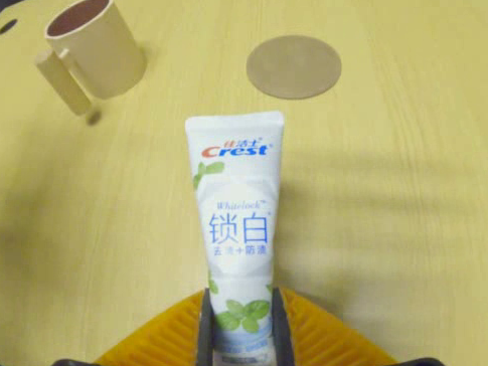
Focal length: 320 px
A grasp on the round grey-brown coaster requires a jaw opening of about nine centimetres.
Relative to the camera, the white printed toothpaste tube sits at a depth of twelve centimetres.
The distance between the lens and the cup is twenty-six centimetres.
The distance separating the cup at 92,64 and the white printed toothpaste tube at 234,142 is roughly twenty-one centimetres.
